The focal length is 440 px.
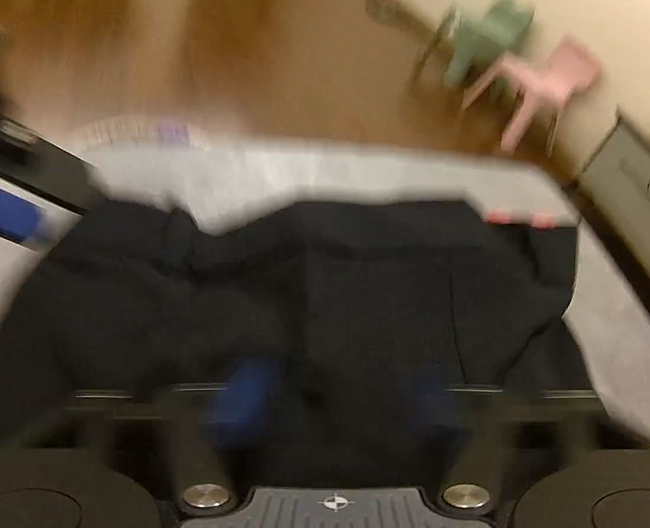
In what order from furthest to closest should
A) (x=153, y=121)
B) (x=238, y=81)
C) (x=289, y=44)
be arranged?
1. (x=289, y=44)
2. (x=238, y=81)
3. (x=153, y=121)

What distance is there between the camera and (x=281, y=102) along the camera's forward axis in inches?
53.22

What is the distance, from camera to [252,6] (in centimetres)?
186.6

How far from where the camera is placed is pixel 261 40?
162.1 cm

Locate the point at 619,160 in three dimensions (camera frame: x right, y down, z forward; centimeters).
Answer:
(95.1, -33.7, 117.2)

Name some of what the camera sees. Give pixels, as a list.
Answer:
- small red tag (541, 221)

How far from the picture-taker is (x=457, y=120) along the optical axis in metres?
1.682

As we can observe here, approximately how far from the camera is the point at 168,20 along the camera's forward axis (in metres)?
1.543

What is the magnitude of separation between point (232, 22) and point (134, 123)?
88.9 centimetres

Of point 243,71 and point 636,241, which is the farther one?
point 243,71

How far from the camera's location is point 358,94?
1540 mm

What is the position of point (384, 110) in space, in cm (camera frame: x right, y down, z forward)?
(21.4, -55.6, 152.4)

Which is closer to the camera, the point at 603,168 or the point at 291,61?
the point at 603,168

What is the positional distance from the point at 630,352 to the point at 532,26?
2.001 meters

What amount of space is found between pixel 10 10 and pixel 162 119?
1.180 meters

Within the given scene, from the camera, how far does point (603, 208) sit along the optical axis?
124.3cm

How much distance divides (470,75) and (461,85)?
86mm

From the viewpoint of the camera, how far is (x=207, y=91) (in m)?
1.273
